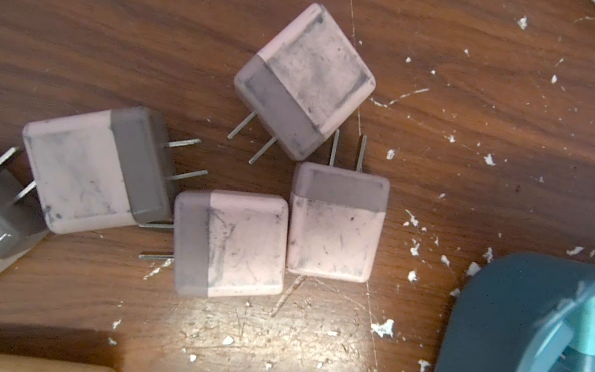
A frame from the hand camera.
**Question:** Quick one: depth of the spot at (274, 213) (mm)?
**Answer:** 138 millimetres

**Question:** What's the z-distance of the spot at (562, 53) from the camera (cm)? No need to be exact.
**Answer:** 18 centimetres

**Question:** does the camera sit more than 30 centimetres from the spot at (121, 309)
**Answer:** No

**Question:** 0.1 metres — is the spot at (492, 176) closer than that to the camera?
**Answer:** No

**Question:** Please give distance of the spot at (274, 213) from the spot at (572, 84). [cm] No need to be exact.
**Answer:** 18 centimetres

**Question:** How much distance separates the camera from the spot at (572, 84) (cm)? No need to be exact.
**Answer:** 18 centimetres

